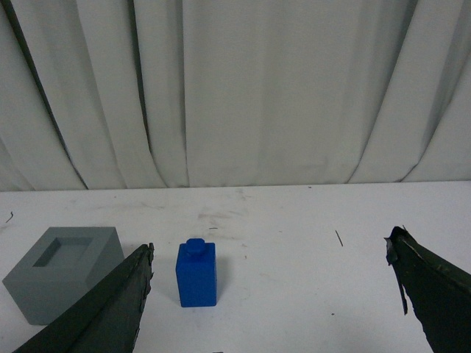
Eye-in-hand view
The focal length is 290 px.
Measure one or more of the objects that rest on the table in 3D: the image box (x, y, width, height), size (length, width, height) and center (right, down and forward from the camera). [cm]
1. blue block: [176, 238, 41, 69]; [4.6, 3.1, 8.9]; [-4.5, 12.2, 35.8] cm

